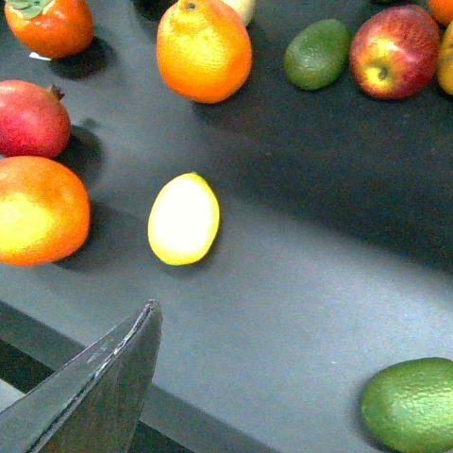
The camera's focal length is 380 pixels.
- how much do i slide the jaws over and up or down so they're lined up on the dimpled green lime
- Correction is 7.9 cm right and 13.3 cm down.
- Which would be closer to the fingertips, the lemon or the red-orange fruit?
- The lemon — that one's closer.
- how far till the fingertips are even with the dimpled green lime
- It's 6.7 cm.
